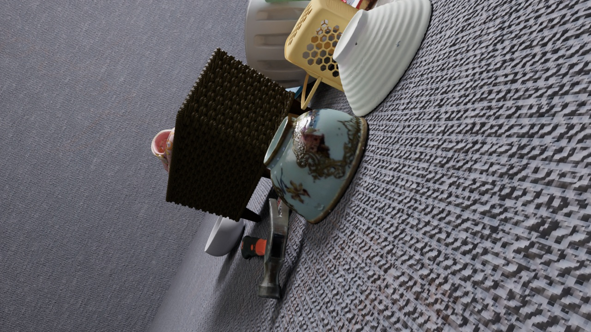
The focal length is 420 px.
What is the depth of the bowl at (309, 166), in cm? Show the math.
Opposite edges: (362, 117), (309, 222)
Real size ≈ 15.8 cm
Size in pixels = sqrt((362 - 309)^2 + (222 - 117)^2) = 118 px
Distance = focal length * real size / size in pixels = 420 * 15.8 / 118 = 56.2 cm
